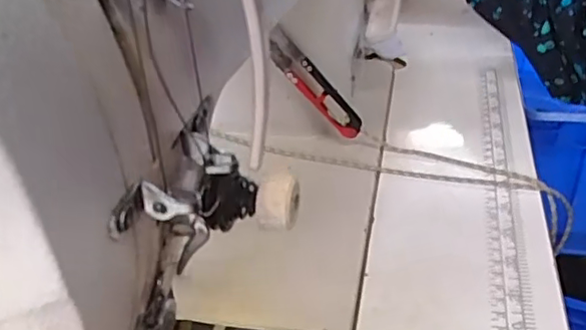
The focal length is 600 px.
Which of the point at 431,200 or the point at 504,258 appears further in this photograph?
the point at 431,200

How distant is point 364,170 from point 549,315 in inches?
6.42

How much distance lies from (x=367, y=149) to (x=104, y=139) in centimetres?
32.0

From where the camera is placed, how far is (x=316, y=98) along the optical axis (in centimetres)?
44.1

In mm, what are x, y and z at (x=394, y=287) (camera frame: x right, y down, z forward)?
(58, 70, 340)

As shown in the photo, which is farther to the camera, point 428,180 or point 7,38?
point 428,180

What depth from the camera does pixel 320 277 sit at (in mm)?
347

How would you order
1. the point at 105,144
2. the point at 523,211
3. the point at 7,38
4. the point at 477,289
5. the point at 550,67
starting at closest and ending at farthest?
1. the point at 7,38
2. the point at 105,144
3. the point at 477,289
4. the point at 523,211
5. the point at 550,67

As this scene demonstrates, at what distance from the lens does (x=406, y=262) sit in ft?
1.17

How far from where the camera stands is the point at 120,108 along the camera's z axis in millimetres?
157

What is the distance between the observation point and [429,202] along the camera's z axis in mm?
399

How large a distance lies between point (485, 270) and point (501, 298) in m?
0.02

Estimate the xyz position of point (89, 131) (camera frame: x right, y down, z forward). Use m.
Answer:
(-0.048, -0.008, 0.148)

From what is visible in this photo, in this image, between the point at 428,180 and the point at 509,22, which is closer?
the point at 428,180

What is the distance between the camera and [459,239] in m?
0.37

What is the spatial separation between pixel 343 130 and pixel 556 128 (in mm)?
280

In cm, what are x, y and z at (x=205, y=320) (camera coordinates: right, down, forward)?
(-4.7, 8.4, 32.9)

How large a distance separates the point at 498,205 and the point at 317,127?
0.485 feet

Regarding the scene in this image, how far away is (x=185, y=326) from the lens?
31.8 centimetres

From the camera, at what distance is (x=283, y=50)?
1.371 ft

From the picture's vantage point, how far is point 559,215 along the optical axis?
15.91 inches

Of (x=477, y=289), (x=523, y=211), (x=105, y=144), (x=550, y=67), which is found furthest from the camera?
(x=550, y=67)

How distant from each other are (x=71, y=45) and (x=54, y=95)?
13 millimetres
